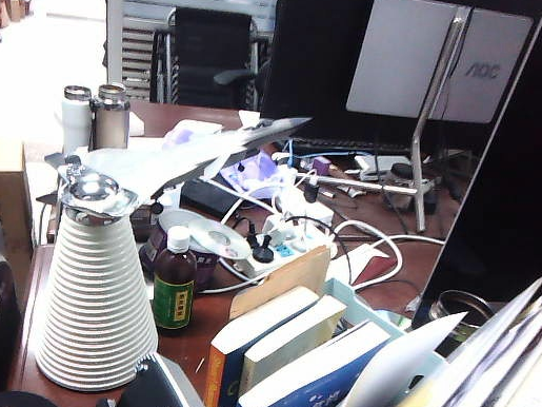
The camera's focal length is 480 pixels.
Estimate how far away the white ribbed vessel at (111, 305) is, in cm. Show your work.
Actual size ≈ 13.3 cm
Edge pixels: (49, 294), (151, 312)
Apparent size = √((151 − 49)² + (312 − 294)²) = 104 px
Depth = focal length × actual size ÷ apparent size = 480 × 13.3 ÷ 104 = 61.4 cm
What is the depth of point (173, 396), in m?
0.304
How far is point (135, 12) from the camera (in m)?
2.497
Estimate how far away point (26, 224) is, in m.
1.006
